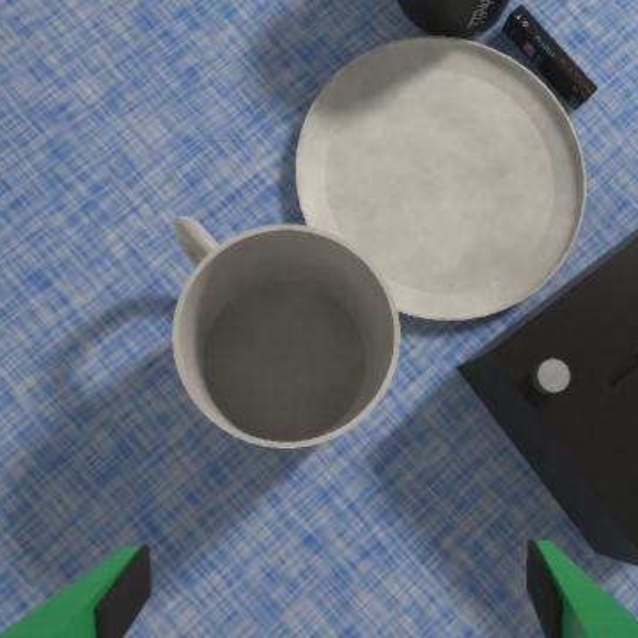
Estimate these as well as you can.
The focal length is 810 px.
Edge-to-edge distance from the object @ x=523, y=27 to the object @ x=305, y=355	0.188 m
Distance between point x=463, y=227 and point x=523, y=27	0.127 m
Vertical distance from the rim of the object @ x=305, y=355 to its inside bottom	0.106 m
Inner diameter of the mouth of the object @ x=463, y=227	0.170 m
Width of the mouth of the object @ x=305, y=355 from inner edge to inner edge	0.092 m
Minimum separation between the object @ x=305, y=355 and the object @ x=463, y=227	0.008 m
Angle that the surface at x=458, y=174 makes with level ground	0°
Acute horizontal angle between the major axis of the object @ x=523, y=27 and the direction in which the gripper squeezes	49°
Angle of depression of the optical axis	80°
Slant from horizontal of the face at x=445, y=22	90°
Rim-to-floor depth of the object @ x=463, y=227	0.009 m
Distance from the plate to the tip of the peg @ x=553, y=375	0.010 m
